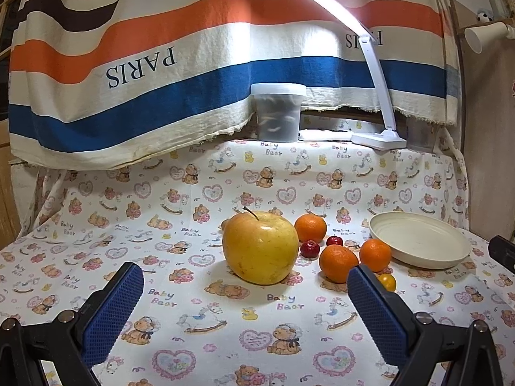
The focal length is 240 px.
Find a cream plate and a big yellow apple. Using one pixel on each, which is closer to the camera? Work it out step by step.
Cream plate: pixel (422, 241), depth: about 32.3 cm
Big yellow apple: pixel (261, 243), depth: about 24.5 cm
Depths: 24.5 < 32.3
Answer: big yellow apple
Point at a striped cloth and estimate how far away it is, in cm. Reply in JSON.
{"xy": [145, 37], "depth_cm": 31.4}
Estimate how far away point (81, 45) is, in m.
0.316
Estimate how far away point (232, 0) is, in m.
0.313
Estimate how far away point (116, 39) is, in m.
0.287
